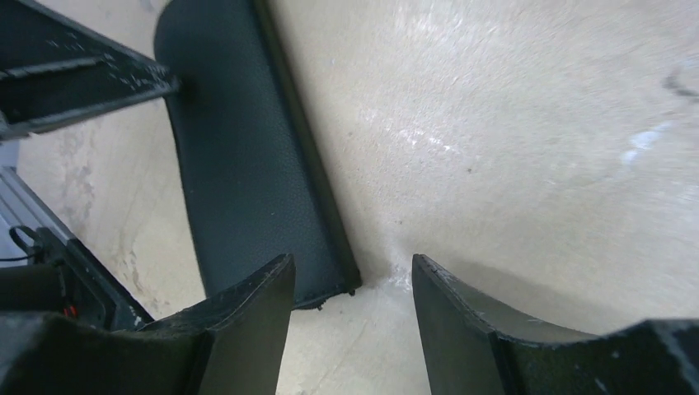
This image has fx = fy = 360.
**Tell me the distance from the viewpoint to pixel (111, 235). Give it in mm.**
Approximately 352 millimetres.

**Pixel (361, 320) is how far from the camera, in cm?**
I'd say 19.2 centimetres.

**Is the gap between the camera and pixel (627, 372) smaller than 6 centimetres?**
yes

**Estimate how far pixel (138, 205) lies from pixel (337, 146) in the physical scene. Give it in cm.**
Straight line: 22.7 centimetres.

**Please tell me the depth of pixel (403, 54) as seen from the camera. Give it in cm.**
17.9 centimetres or so.

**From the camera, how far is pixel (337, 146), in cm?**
Roughly 20.1 centimetres from the viewpoint.

